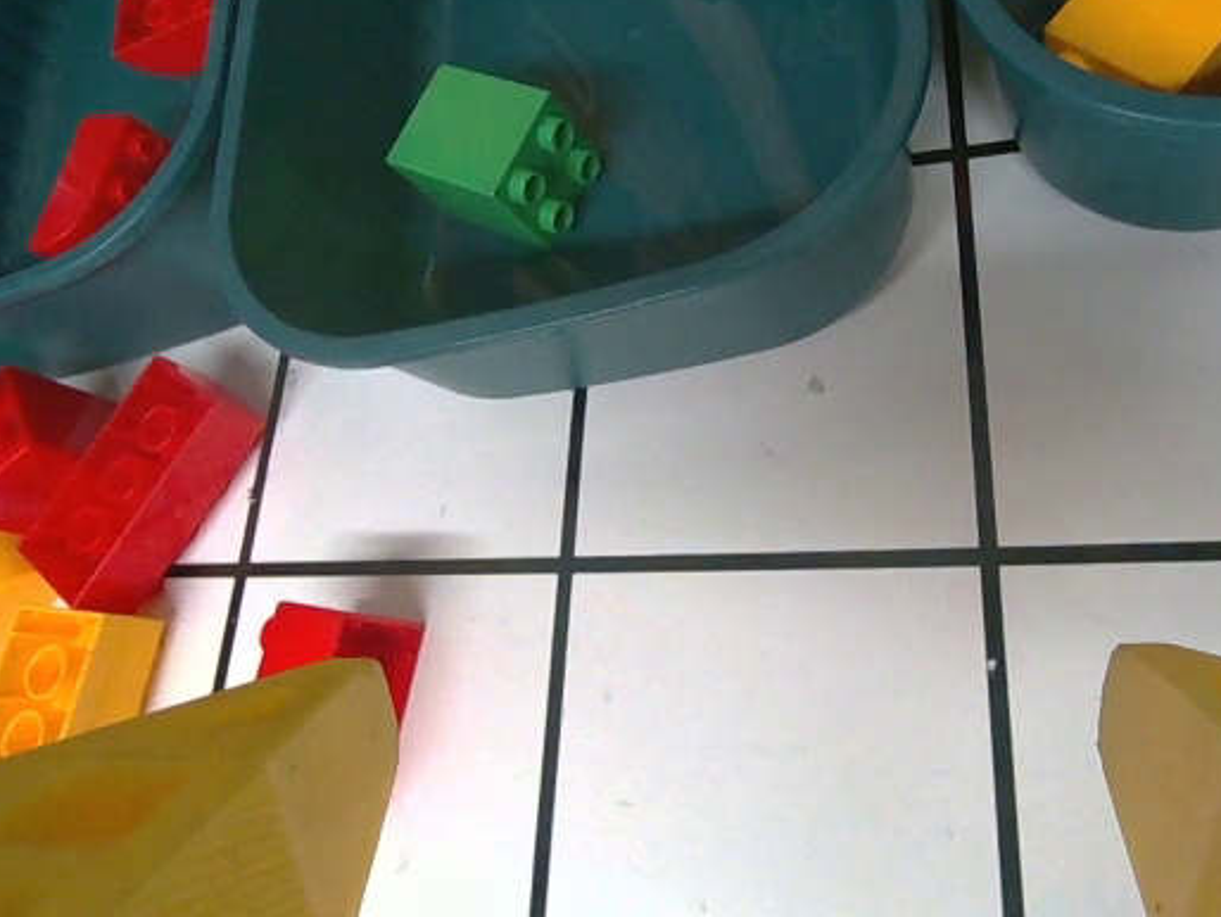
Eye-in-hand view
<question>Could the gripper sweep through the whole right half of the photo and hit the yellow brick near (1174,13)?</question>
<answer>yes</answer>
<question>In a 1x2 grid whose cells are indexed by decreasing x, which cell contains the yellow brick near (1174,13), column 0 or column 1?</question>
<answer>column 0</answer>
